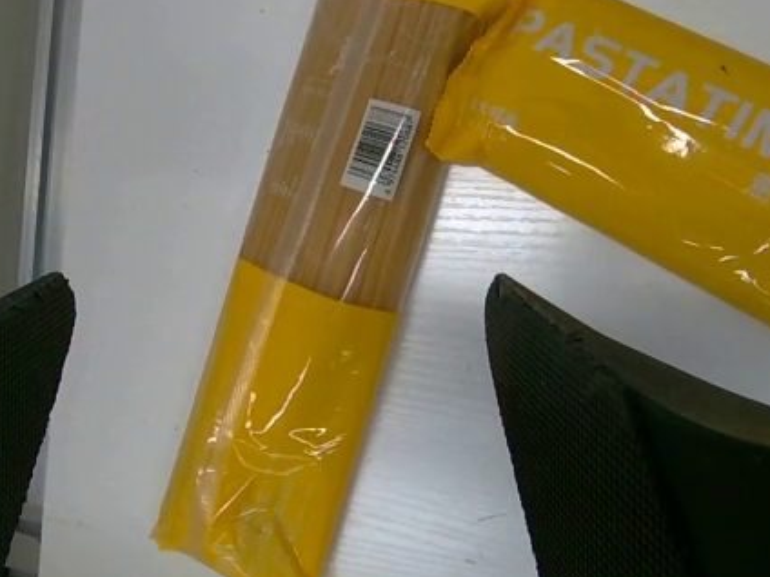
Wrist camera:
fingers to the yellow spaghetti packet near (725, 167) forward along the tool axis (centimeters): 9
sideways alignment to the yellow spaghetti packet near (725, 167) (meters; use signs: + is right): 0.16
